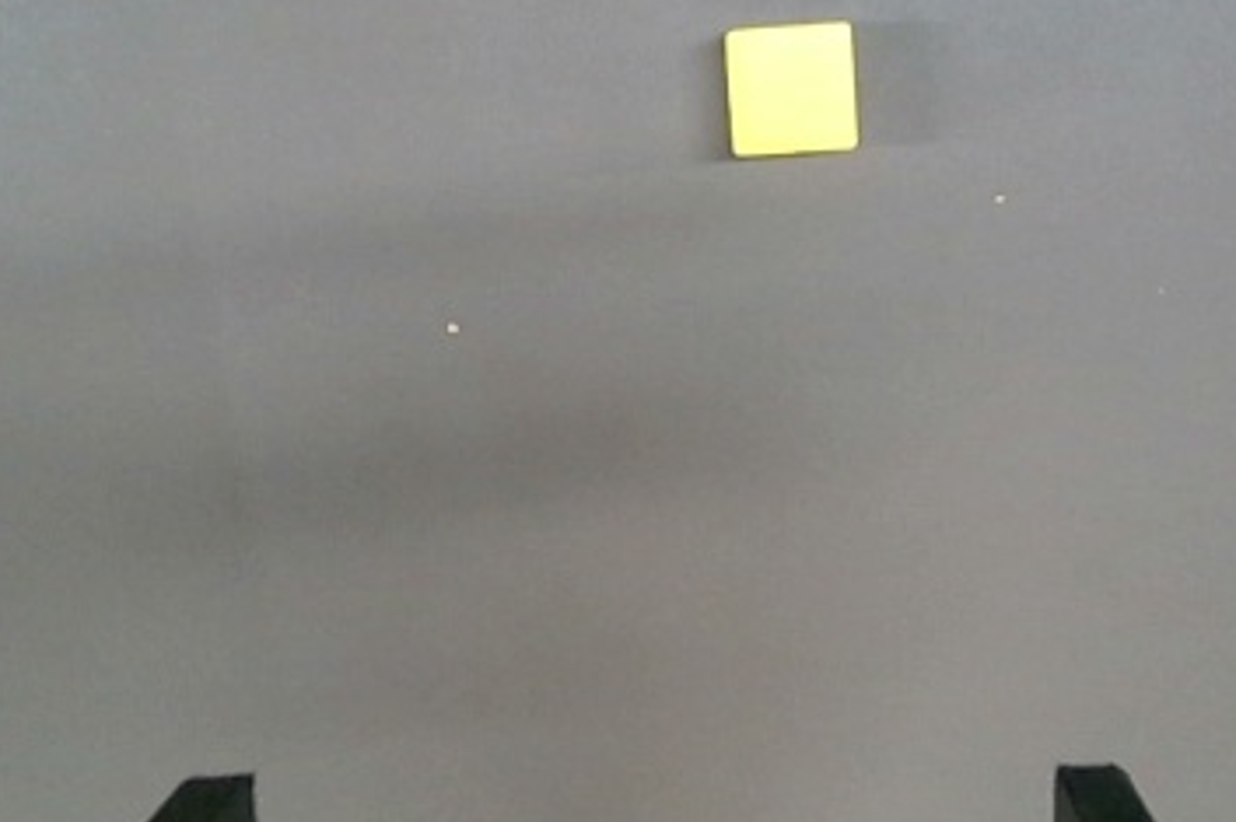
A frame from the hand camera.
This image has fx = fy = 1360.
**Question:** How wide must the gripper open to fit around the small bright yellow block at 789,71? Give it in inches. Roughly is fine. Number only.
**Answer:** 2

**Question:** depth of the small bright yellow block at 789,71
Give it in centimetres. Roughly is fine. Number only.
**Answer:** 53

